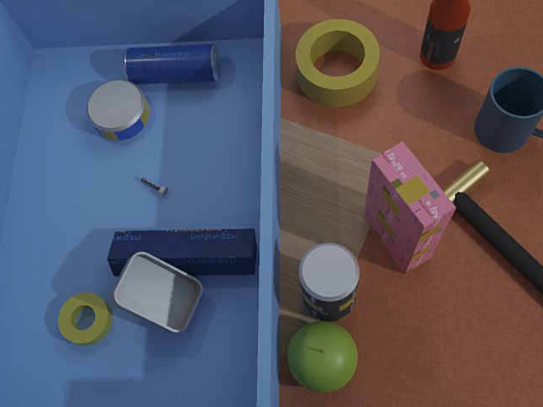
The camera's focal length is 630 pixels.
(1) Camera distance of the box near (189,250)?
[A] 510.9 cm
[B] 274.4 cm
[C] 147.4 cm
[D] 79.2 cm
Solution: [D]
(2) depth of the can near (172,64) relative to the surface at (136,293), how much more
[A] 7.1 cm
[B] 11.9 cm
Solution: [B]
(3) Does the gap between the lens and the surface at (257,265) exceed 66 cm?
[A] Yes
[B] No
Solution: [A]
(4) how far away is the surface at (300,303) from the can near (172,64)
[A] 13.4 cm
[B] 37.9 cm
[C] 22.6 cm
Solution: [B]
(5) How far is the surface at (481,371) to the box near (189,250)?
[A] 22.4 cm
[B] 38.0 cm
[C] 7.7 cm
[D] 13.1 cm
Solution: [B]
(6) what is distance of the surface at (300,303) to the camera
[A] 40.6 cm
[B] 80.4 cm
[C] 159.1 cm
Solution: [B]
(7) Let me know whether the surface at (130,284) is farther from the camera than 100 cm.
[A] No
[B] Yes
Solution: [A]
